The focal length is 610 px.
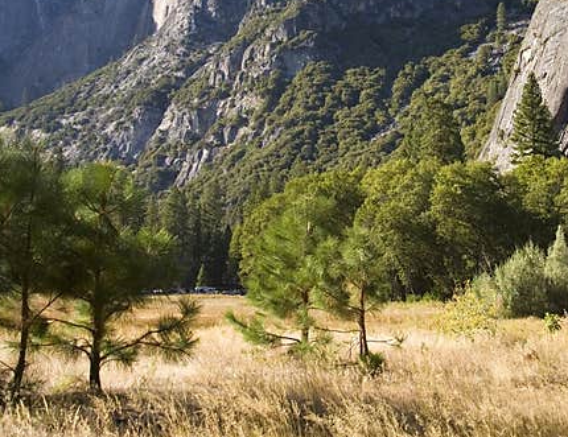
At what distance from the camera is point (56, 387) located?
9841 millimetres

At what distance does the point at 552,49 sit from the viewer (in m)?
68.4

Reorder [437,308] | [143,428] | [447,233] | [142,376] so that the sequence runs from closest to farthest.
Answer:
[143,428], [142,376], [437,308], [447,233]

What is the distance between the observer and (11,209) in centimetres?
808

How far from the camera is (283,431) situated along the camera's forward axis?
7248 millimetres

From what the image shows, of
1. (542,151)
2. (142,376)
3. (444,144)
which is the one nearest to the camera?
(142,376)

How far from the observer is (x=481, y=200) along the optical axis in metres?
43.9

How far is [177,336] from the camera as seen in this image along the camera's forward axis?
9947 millimetres

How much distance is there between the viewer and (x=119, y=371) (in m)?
13.2

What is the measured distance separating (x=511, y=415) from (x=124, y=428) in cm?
447

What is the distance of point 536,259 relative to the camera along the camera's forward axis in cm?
2494

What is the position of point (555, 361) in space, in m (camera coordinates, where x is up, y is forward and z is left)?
(-2.67, 11.52, -5.16)

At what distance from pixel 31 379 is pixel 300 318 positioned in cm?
486

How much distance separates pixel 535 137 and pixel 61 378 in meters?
57.5

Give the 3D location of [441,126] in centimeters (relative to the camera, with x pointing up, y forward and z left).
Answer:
(1129, 7216, -1933)

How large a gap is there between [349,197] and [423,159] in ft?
42.4

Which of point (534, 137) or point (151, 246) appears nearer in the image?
point (151, 246)

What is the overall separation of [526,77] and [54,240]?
72.8 metres

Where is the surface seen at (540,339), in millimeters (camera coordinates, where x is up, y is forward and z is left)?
(-2992, 15118, -6420)

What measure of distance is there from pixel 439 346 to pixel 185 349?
7791 millimetres

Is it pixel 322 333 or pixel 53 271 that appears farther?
pixel 322 333

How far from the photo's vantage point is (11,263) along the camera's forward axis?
8.34 meters

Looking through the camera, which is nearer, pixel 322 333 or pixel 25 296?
pixel 25 296
